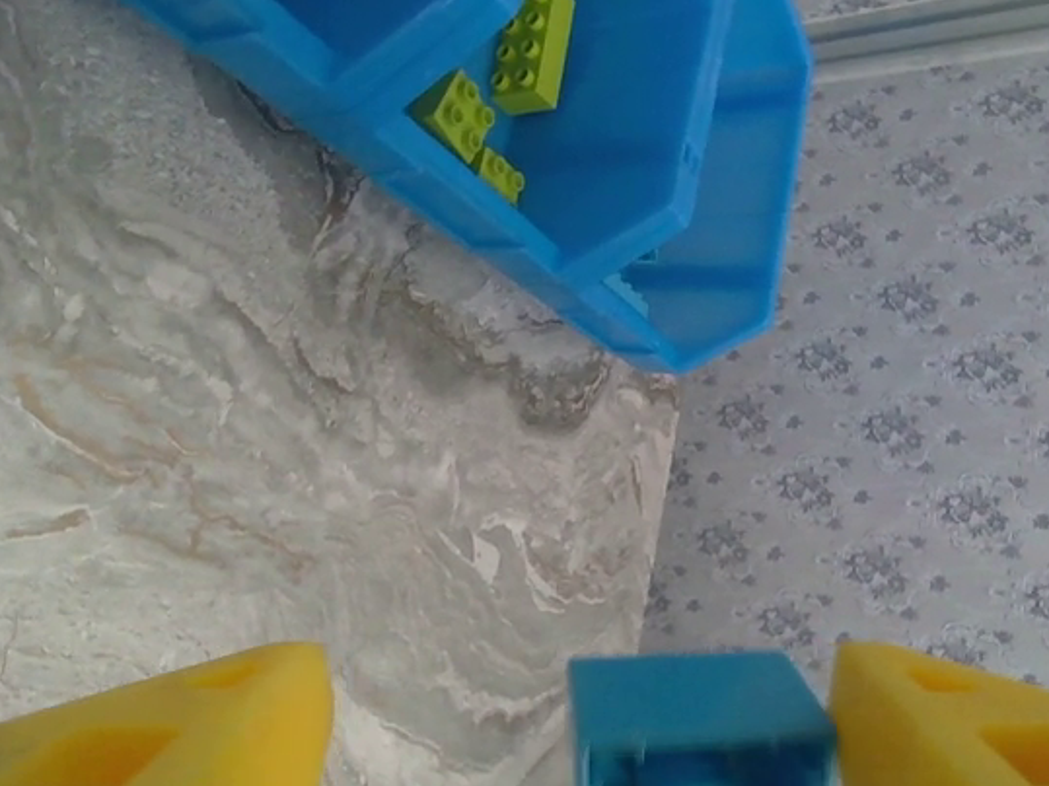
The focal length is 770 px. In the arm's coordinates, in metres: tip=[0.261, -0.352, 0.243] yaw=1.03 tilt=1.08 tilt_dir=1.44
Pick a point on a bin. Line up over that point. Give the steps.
Bin: at (693, 146)
Going straight down, the gripper lands: left of the picture
Gap right in the picture ~ 0.286 m
Gap up in the picture ~ 0.133 m
Picture right, in the arm's axes = (cos(yaw), sin(yaw)) = (cos(1.03), sin(1.03)) = (0.515, 0.857)
Picture up, in the arm's axes = (-sin(yaw), cos(yaw)) = (-0.857, 0.515)
Move = gap right * picture right + gap up * picture up = 0.286 * (0.515, 0.857) + 0.133 * (-0.857, 0.515) = (0.033, 0.314) m
Goal = tip + move = (0.261, -0.352) + (0.033, 0.314) = (0.294, -0.038) m
Distance to move = sqrt(0.033**2 + 0.314**2) = 0.316 m
Lined up before moving (within 0.02 m)? 0.316 >= 0.02, so no
